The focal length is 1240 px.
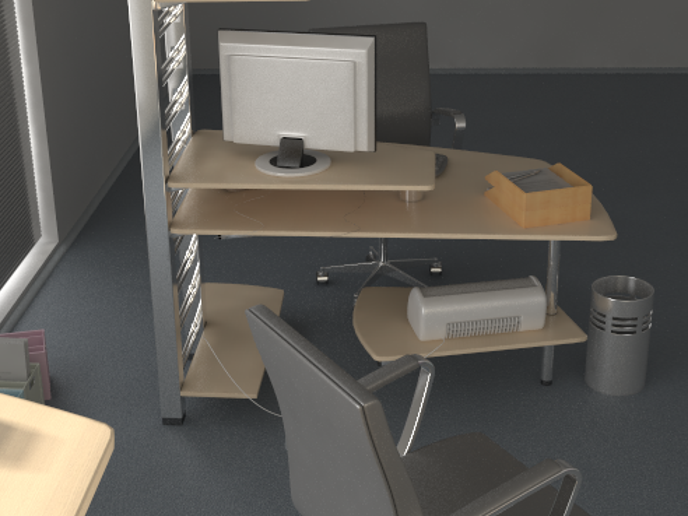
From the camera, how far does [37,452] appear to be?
1.37m

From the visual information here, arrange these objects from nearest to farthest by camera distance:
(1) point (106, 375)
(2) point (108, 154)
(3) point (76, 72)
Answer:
(1) point (106, 375) < (3) point (76, 72) < (2) point (108, 154)

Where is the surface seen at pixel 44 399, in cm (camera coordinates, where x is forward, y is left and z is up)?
(430, 105, -50)

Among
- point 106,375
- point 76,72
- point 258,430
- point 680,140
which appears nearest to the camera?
point 258,430

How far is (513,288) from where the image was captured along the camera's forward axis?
13.8ft

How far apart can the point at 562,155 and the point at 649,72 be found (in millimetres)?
1804

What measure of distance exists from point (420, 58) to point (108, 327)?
5.52 feet

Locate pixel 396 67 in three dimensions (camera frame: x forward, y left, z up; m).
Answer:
(5.11, -0.21, 0.78)

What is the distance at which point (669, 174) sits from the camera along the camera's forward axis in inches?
255

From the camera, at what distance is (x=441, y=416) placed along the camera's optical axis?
429cm

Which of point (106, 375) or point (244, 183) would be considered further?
point (106, 375)

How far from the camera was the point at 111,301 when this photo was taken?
5.14 m

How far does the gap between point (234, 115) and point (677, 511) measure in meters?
1.83

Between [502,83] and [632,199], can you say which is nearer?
[632,199]

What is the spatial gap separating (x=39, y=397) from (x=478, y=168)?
1737 millimetres

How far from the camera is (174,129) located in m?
4.30

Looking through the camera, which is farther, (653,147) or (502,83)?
(502,83)

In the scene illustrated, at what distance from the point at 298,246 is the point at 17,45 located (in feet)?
5.01

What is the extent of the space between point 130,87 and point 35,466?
5.78 meters

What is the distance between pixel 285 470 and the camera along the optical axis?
13.1 ft

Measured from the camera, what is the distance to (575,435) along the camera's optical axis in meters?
4.17

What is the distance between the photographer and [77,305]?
16.8 ft

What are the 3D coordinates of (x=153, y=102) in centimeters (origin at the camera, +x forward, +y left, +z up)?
(377, 59, 48)
